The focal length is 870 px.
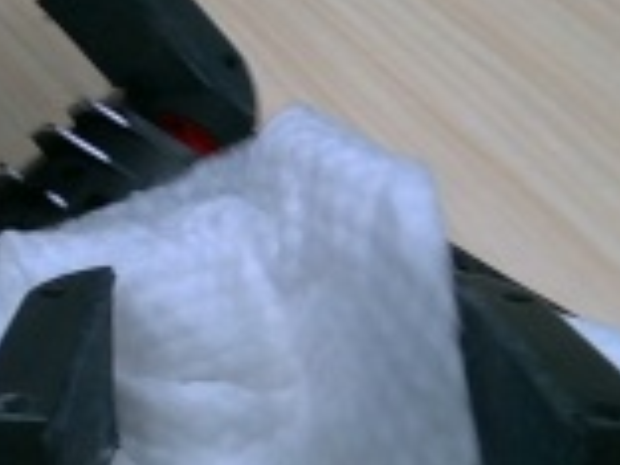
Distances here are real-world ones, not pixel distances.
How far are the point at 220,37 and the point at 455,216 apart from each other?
67 millimetres

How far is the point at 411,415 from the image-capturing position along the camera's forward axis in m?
0.09

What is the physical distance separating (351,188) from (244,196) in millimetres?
14

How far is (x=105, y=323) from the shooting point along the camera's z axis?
0.291ft

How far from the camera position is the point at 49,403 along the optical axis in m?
0.07

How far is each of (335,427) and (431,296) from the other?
1.7 centimetres

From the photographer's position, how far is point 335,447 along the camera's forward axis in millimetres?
94

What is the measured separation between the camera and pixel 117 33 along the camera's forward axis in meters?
0.15

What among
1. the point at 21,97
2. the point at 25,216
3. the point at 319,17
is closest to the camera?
the point at 25,216

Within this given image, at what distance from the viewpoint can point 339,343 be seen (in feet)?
0.31

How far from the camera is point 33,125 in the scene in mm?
192

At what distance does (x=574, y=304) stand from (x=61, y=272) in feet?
0.37

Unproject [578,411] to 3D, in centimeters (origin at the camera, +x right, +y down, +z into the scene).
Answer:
(2.1, 1.4, 7.1)

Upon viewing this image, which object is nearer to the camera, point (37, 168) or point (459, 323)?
point (459, 323)

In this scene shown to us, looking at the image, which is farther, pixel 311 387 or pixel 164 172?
pixel 164 172

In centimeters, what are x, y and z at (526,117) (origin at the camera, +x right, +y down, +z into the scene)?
(4.9, -2.6, 21.1)

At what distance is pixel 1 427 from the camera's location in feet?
0.21

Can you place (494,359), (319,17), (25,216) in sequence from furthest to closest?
1. (319,17)
2. (25,216)
3. (494,359)

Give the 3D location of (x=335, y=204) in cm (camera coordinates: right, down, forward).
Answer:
(0.2, -0.3, 9.5)

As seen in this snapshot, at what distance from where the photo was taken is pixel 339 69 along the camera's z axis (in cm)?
21.5

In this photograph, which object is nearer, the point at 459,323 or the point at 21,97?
the point at 459,323

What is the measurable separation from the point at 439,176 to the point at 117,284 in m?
0.11
